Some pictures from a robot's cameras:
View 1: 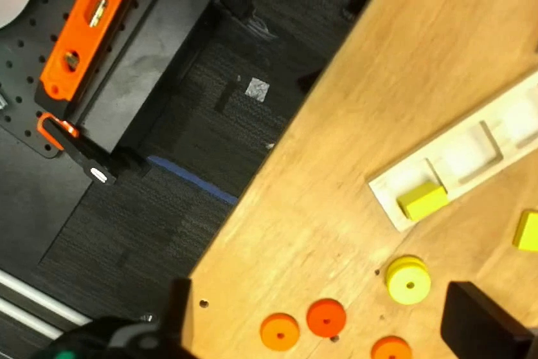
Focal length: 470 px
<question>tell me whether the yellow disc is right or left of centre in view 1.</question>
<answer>right</answer>
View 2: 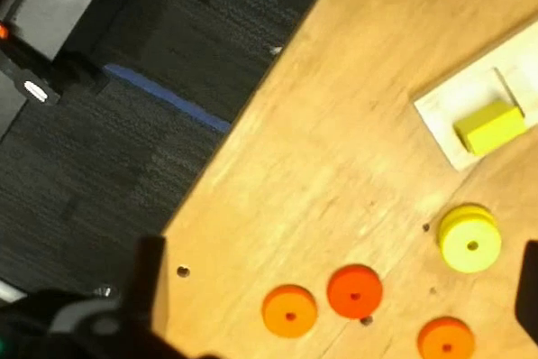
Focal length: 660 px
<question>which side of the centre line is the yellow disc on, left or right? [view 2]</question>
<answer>right</answer>
